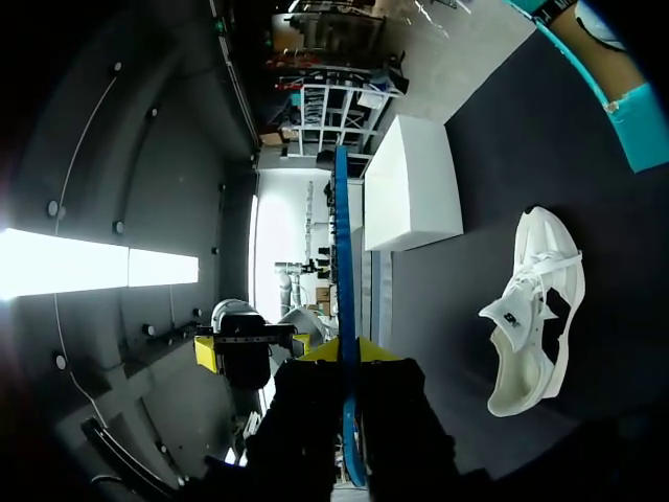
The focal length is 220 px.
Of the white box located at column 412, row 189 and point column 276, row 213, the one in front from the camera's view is the white box located at column 412, row 189.
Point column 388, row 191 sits fifty-five centimetres from the camera.
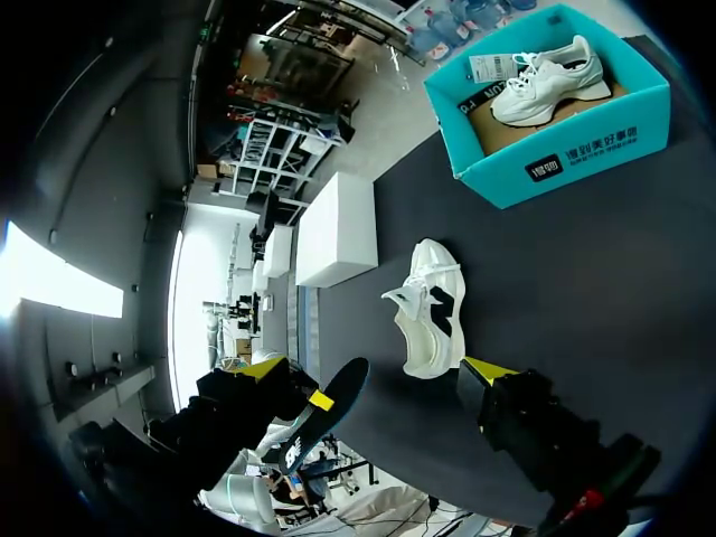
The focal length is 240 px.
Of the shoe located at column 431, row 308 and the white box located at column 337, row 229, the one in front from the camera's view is the shoe.
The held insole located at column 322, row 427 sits thirty-one centimetres from the camera.
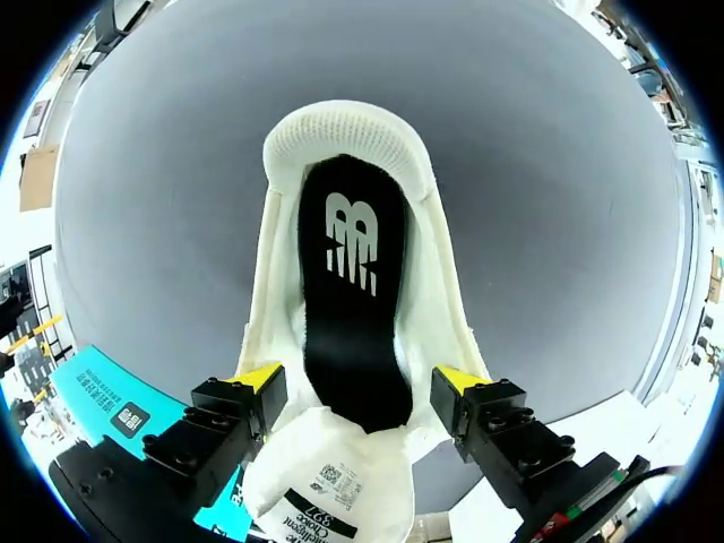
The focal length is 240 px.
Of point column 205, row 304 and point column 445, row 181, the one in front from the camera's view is point column 445, row 181.
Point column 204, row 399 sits six centimetres from the camera.
